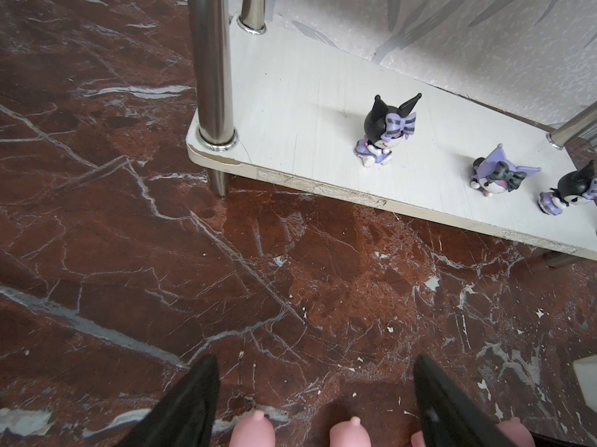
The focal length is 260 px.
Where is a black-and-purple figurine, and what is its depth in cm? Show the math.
Pixel: (498, 177)
Opposite edges: (488, 155), (515, 189)
Size in pixels = sqrt((515 - 488)**2 + (189 - 155)**2) = 43 px
True size ~ 4.0 cm
Distance from the camera = focal length * true size / size in pixels = 260 * 4.0 / 43 = 24.2 cm
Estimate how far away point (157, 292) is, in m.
0.200
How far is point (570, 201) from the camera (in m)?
0.274
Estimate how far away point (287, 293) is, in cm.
23.1
